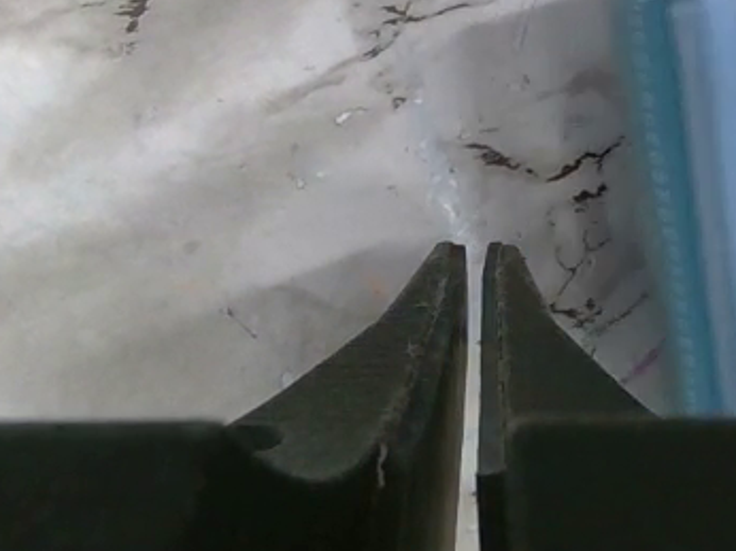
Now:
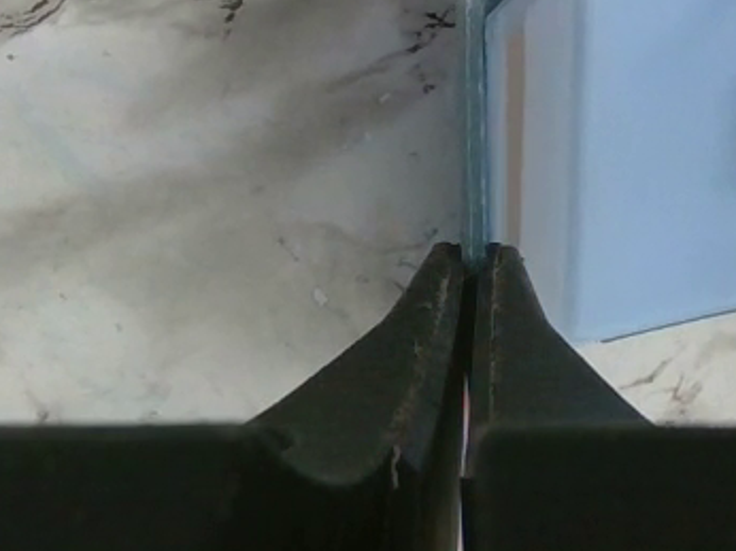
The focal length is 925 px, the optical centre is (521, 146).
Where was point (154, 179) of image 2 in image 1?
[54, 242]
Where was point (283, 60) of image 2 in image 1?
[207, 77]
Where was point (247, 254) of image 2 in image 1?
[188, 333]
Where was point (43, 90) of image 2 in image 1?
out of view
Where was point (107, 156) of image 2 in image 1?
out of view
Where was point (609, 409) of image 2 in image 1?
on the gripper
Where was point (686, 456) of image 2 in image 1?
on the gripper
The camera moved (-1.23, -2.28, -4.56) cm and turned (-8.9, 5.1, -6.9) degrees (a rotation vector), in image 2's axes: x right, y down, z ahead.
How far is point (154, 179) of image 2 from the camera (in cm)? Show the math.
In image 1: (54, 242)
Lens distortion: small
Corrected for the turn = (54, 242) rotated by (8.9, -5.1, 6.9) degrees = (-55, 34)
Disparity in x = -55 − 154 = -209 px
Pixels from centre = -55 − 521 = -576 px
Depth = (focal length × move right − pixels from centre × move ahead) ÷ disparity = (925 × (-1.23) − (-576) × (-4.56)) ÷ (-209) = (-1137.75 − 2626.56) ÷ (-209) = -3764.31 ÷ (-209) = 18.0 cm
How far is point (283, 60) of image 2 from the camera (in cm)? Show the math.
In image 1: (207, 77)
Lens distortion: small
Corrected for the turn = (207, 77) rotated by (8.9, -5.1, 6.9) degrees = (122, -121)
Disparity in y = -121 − 60 = -181 px
Pixels from centre = -121 − 146 = -267 px
Depth = (focal length × move down − pixels from centre × move ahead) ÷ disparity = (925 × (-2.28) − (-267) × (-4.56)) ÷ (-181) = (-2109 − 1217.52) ÷ (-181) = -3326.52 ÷ (-181) = 18.4 cm
